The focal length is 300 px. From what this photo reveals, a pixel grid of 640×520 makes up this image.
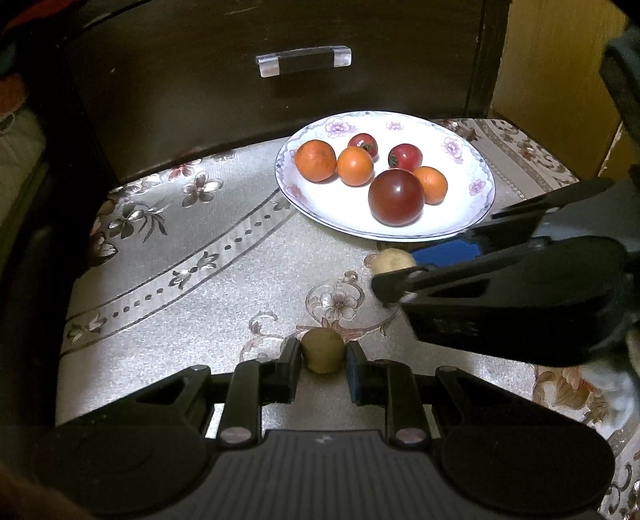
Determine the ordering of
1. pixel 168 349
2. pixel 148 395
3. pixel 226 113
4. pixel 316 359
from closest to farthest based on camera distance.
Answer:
1. pixel 148 395
2. pixel 316 359
3. pixel 168 349
4. pixel 226 113

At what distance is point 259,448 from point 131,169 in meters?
0.326

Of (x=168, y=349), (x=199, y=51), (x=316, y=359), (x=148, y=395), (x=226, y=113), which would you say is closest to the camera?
(x=148, y=395)

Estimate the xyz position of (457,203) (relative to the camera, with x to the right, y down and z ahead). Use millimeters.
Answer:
(111, -61, 222)

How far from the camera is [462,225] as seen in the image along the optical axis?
0.189 m

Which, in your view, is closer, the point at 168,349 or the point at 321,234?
the point at 168,349

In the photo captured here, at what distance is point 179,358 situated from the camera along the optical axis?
0.547ft

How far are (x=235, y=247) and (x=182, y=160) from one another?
14.9 cm

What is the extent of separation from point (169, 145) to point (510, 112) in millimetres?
937

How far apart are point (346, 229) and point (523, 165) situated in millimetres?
263

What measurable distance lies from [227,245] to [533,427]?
21.8cm

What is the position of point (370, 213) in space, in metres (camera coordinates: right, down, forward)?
(0.037, -0.049, 0.222)

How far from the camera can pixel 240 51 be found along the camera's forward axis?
21.0cm

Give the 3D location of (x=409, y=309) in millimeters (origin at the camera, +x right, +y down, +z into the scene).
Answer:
(34, 12, 111)

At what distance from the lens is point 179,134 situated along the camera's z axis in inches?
10.12

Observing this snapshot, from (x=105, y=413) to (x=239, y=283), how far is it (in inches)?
5.81

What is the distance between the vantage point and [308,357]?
150mm

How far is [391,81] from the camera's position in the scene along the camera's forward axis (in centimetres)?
27.7

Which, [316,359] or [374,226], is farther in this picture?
[374,226]

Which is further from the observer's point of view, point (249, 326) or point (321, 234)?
point (321, 234)

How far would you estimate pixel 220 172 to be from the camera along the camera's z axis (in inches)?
10.59

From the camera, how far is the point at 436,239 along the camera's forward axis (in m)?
0.174

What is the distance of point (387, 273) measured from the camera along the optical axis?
0.557ft
